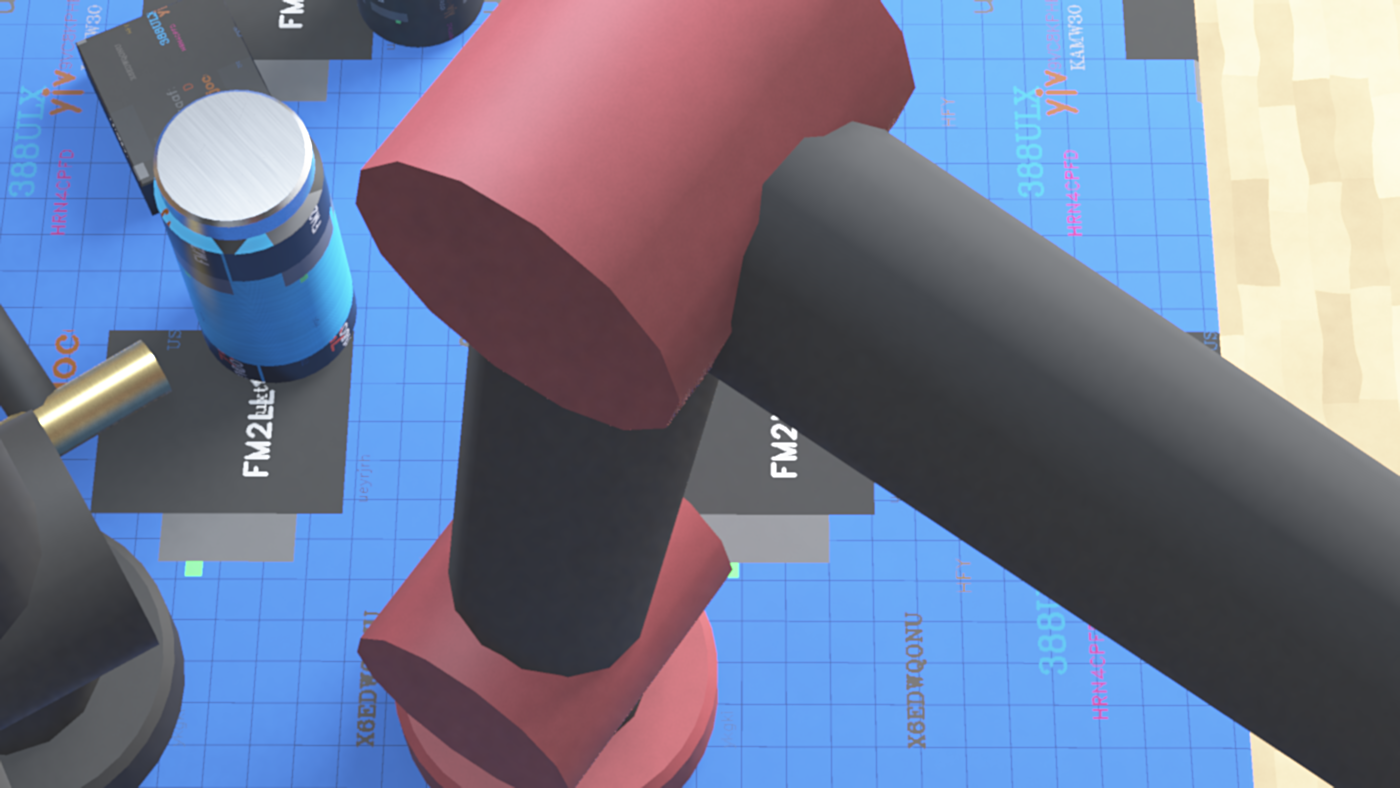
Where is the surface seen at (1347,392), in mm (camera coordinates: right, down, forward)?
(488, -1, 2264)

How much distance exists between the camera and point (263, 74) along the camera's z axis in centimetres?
143.5

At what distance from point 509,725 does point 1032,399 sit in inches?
16.68

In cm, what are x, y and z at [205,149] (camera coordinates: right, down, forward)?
(-20.5, -10.1, 124.6)

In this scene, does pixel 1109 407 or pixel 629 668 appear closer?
pixel 1109 407

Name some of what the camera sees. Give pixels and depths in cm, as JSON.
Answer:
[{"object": "jar", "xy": [255, 235], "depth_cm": 124.2}]

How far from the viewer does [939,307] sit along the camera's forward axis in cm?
77.4

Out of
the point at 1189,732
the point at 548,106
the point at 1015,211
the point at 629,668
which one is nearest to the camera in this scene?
the point at 548,106

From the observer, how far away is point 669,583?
3.872 ft

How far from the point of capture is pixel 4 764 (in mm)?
1250

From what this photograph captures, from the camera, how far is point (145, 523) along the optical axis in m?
1.335

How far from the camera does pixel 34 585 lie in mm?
1157

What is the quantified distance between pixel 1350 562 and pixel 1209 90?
1.640 m

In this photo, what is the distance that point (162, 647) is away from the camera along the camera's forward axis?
127.2cm

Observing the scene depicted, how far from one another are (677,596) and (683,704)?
3.53 inches

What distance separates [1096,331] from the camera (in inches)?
30.86

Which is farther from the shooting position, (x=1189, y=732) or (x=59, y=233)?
(x=59, y=233)

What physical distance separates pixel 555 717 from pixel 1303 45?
141.5 cm
